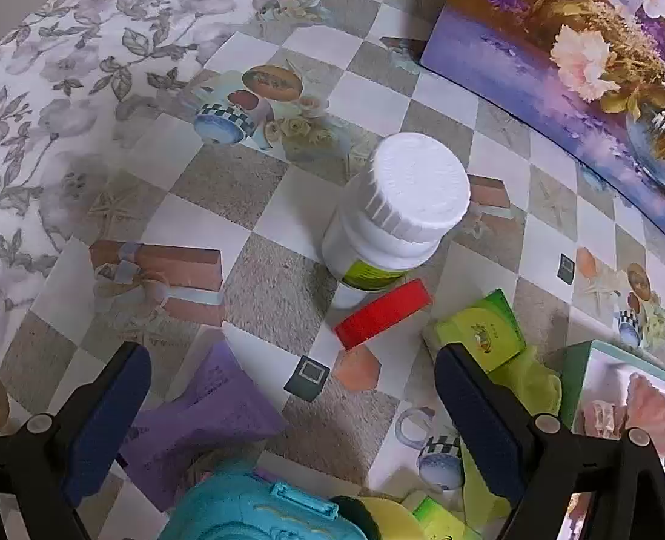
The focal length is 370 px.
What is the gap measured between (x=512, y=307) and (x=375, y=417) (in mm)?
137

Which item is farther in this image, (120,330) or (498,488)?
(120,330)

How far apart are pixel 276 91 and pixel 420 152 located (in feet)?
0.591

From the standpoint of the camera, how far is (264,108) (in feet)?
0.914

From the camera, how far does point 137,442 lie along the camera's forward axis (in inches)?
6.12

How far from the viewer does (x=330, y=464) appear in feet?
0.680

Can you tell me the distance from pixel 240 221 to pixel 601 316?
1.085 feet

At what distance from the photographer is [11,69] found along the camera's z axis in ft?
0.801

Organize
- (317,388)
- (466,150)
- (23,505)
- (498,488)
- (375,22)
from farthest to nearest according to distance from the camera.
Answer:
(375,22) > (466,150) > (317,388) > (498,488) > (23,505)

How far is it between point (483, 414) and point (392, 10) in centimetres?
40.5

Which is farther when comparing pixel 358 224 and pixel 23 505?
pixel 358 224

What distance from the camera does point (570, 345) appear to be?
260 millimetres

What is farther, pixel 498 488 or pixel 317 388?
pixel 317 388

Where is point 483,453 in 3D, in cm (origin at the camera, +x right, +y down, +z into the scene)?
(4.1, 4.8, 8.3)

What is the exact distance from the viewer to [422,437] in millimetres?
223

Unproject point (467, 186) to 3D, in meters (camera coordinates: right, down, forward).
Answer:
(0.064, -0.038, 0.163)

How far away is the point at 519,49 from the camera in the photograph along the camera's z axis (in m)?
0.282

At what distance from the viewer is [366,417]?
0.722ft

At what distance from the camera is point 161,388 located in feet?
0.656

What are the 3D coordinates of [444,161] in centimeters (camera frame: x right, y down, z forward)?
(5.4, -5.0, 16.4)

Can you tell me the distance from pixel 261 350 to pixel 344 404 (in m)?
0.062

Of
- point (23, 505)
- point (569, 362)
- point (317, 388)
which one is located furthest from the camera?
point (569, 362)

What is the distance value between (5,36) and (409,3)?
1.641 ft
